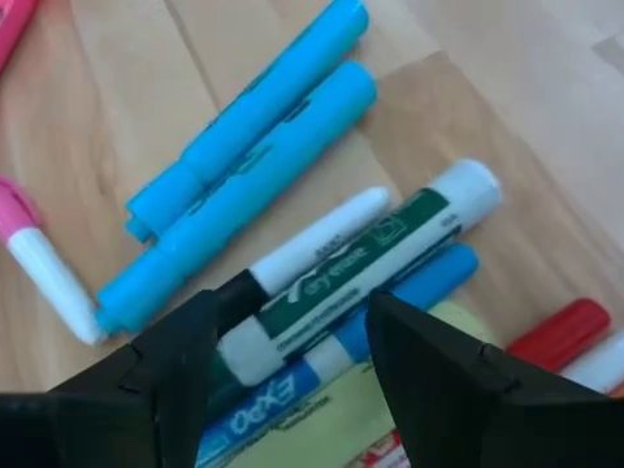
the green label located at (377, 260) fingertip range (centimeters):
2.9
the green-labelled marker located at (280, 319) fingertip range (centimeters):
1.0
